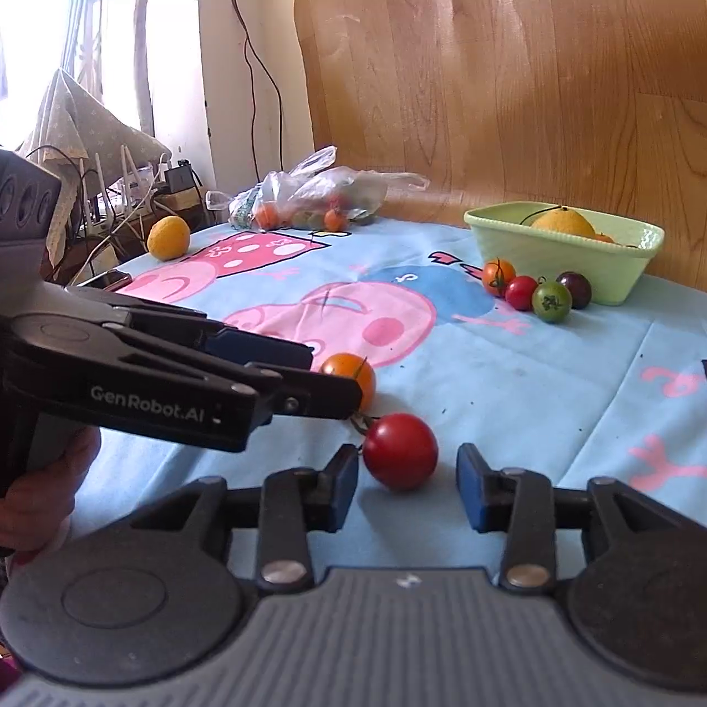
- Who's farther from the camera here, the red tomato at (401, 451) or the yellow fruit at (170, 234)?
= yellow fruit
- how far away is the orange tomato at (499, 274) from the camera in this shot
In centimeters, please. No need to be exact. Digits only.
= 29
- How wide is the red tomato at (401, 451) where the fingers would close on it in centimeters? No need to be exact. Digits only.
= 3
